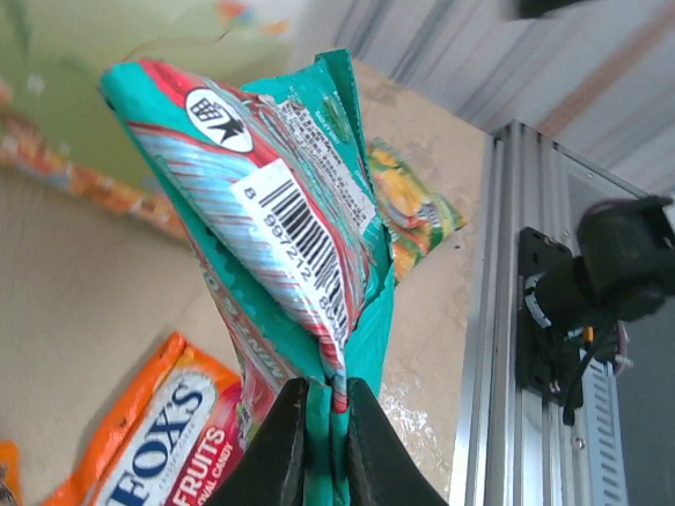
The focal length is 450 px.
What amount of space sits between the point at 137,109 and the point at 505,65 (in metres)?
0.654

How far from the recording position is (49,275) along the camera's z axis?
0.305 metres

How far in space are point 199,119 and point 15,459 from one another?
27.1cm

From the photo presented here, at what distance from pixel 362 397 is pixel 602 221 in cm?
37.5

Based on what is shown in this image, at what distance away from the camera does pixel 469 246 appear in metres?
0.493

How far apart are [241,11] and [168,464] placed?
24.4 cm

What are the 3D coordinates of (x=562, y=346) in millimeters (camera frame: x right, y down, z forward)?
(221, 92, 452)

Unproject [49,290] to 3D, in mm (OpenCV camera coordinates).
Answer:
(-198, 26, 300)

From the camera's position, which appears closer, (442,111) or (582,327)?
(582,327)

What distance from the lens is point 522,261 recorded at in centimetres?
50.9

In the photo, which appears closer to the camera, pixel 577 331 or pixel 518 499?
pixel 518 499

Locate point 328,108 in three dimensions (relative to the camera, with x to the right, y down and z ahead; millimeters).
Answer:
(-3, -51, 157)

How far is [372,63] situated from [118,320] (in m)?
0.513

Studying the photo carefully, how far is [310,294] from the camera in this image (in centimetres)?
6.5

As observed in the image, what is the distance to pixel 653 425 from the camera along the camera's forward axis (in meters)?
0.471

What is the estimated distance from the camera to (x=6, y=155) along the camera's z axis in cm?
29.0

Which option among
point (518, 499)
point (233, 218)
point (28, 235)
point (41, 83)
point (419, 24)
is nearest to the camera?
point (233, 218)

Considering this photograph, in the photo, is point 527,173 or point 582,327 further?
point 527,173

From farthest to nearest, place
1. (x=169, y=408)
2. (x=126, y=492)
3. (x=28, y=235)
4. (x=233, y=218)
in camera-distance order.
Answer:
(x=28, y=235) → (x=169, y=408) → (x=126, y=492) → (x=233, y=218)

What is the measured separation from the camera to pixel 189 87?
0.061 metres

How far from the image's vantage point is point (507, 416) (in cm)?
40.5

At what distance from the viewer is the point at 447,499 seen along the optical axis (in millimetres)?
344

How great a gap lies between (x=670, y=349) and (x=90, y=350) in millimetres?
613
